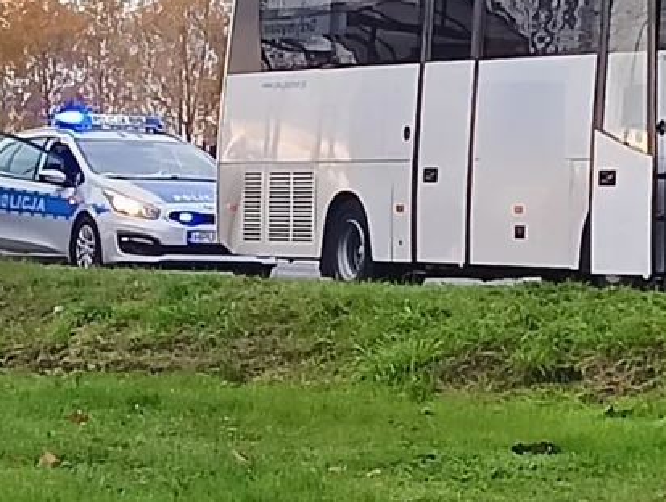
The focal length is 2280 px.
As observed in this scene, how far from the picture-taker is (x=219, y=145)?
22.3 m

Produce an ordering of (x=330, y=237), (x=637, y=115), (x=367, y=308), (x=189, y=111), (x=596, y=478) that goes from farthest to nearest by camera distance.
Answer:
(x=189, y=111) → (x=330, y=237) → (x=637, y=115) → (x=367, y=308) → (x=596, y=478)

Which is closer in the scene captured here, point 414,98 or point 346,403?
point 346,403

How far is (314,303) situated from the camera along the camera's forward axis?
561 inches

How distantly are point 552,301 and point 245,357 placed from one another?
1875mm

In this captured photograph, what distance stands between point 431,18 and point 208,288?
5150mm

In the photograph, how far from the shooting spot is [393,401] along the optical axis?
12.3m

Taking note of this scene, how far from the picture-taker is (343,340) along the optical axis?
1358cm

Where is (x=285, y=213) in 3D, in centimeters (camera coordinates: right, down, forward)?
(-44, -35, 2124)

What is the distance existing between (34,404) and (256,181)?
9.82 m

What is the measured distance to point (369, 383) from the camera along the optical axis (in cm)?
1286

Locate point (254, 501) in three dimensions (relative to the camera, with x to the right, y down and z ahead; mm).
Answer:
(-297, 955, 8784)

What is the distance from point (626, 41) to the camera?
17.3 m

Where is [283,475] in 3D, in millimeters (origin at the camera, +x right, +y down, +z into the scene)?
(-200, 922, 9443)

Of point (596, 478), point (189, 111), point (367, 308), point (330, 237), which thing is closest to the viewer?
point (596, 478)

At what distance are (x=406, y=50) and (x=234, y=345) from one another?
647 cm

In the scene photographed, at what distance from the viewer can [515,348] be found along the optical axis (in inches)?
506

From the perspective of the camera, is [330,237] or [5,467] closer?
[5,467]

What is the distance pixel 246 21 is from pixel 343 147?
8.23ft

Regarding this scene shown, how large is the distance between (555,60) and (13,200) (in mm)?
8745

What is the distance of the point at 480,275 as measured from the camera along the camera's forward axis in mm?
19096

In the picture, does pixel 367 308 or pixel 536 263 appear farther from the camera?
pixel 536 263

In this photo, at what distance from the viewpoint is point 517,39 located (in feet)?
61.0
